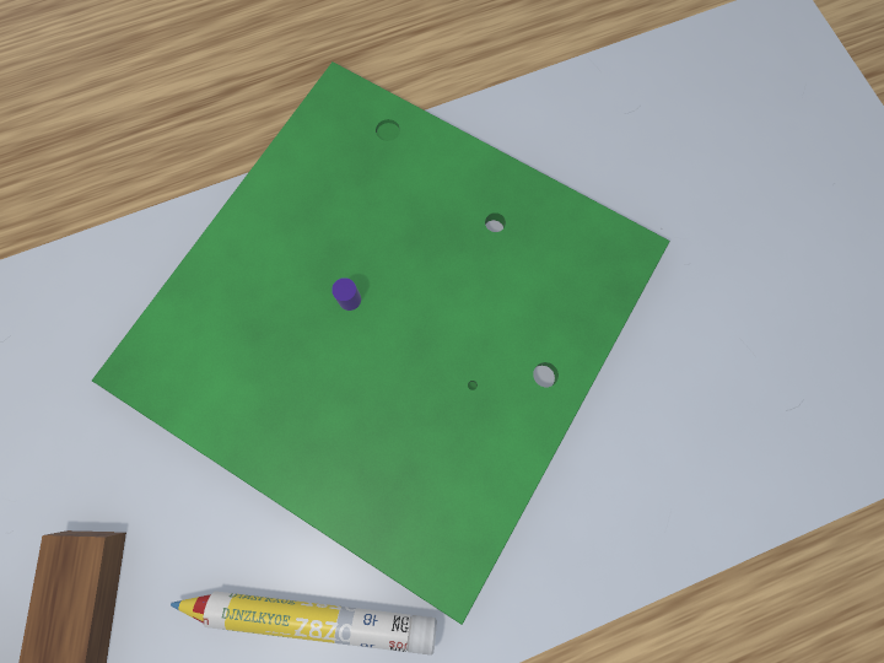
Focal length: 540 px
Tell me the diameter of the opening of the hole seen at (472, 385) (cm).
0.5 cm
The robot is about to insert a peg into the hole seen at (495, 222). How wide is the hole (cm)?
1.1 cm
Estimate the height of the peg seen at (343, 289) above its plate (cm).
1.7 cm
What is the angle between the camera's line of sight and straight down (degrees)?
13°
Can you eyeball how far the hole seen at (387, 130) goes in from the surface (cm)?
0.3 cm
